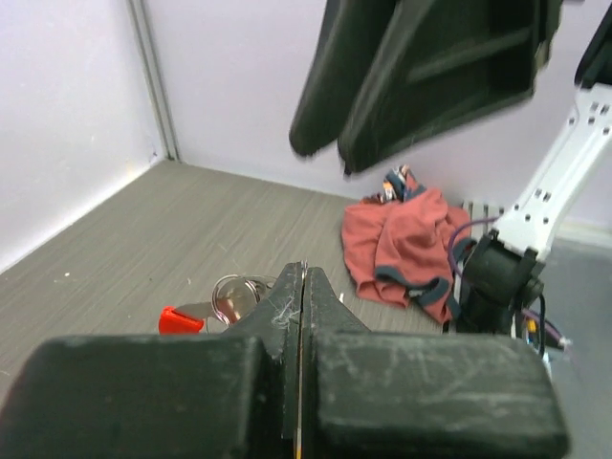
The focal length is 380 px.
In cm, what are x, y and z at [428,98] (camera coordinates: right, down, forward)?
(4.4, -4.8, 13.4)

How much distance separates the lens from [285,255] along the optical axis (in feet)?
2.15

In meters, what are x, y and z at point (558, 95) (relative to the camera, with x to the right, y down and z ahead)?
(0.419, -0.225, 0.612)

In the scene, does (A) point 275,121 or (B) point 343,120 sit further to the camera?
(A) point 275,121

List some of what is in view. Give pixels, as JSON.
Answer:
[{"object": "ring", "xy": [234, 295]}]

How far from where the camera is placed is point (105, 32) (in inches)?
28.80

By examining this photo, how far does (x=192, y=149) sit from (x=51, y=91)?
1.113ft

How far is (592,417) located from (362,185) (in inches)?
21.73

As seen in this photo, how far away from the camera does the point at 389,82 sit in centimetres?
12.2

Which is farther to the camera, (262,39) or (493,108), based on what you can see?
(262,39)

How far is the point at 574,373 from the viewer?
1.560 feet

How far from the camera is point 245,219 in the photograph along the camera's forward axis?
0.74 m

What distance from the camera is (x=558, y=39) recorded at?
57.2cm

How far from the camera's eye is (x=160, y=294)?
1.917 ft

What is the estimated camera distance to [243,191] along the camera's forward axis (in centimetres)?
81.7

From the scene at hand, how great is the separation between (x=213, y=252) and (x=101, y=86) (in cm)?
42.7

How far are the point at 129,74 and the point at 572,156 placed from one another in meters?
0.83
